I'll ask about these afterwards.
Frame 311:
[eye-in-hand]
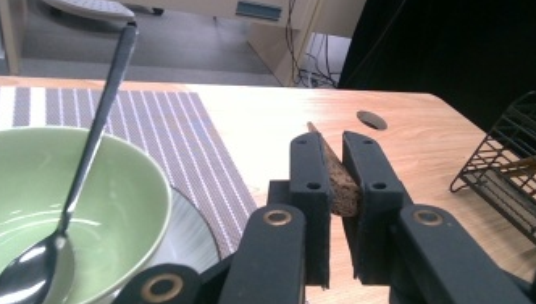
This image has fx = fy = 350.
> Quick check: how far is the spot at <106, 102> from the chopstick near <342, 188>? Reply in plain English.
About 18 centimeters, straight-line.
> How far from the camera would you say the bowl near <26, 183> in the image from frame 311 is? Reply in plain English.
Somewhere near 21 centimeters.
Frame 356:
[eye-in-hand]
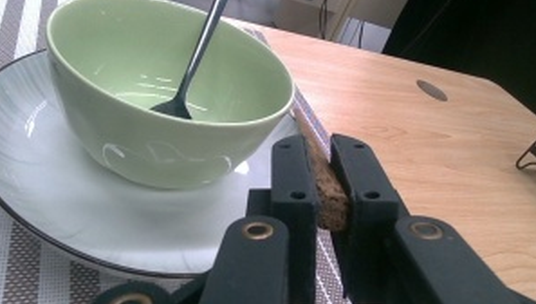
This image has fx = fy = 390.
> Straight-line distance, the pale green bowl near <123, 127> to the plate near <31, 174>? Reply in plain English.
Somewhere around 6 centimeters.
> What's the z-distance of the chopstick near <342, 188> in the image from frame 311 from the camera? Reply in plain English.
It's about 8 centimeters away.
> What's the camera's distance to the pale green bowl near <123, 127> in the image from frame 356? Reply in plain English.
It's 16 centimeters away.
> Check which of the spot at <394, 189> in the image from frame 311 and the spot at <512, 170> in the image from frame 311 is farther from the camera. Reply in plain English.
It would be the spot at <512, 170> in the image from frame 311.
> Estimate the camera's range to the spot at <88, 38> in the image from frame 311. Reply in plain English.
Looks like 168 centimeters.
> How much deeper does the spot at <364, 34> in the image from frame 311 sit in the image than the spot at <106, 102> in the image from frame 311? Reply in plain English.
About 127 centimeters further away.
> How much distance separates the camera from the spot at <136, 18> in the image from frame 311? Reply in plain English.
I'd estimate 200 centimeters.
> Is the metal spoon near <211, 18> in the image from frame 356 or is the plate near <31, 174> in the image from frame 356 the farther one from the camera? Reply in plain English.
It's the metal spoon.
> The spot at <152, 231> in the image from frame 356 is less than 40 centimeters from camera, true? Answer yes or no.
yes
